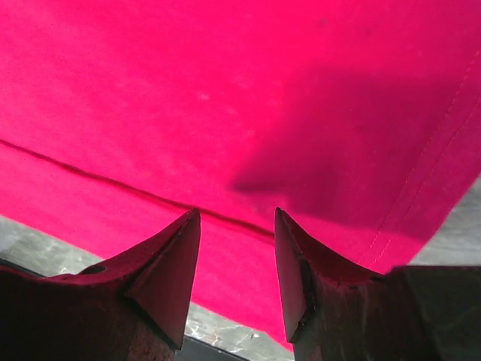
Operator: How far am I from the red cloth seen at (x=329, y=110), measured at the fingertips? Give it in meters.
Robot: 0.068
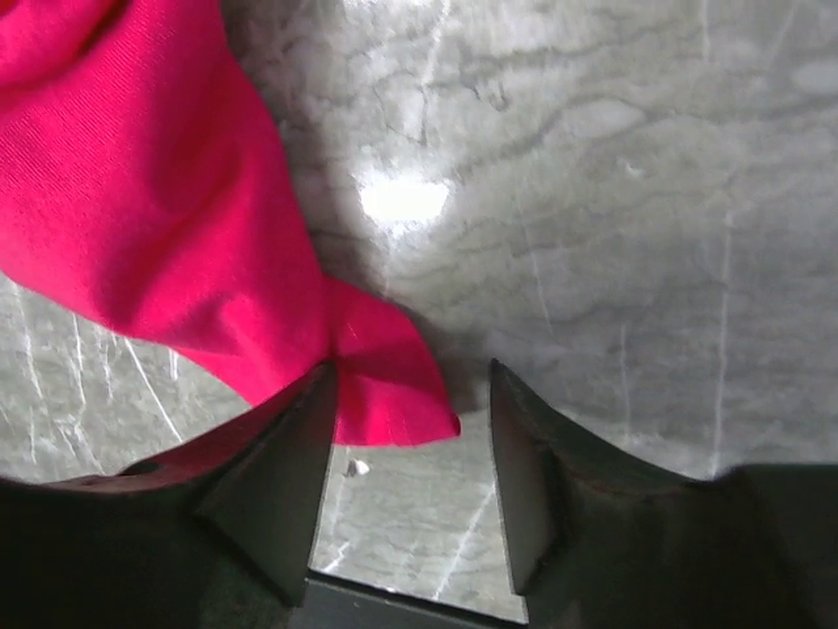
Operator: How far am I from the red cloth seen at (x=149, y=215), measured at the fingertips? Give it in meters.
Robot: 0.078
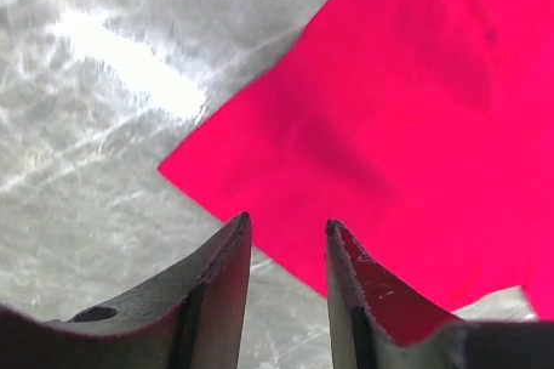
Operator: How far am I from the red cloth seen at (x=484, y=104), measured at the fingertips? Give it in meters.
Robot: 0.146
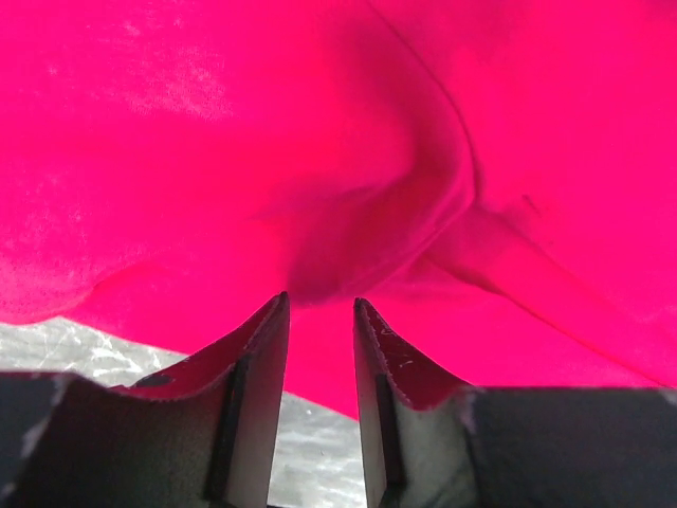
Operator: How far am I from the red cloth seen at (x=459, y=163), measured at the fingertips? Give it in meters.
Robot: 0.068
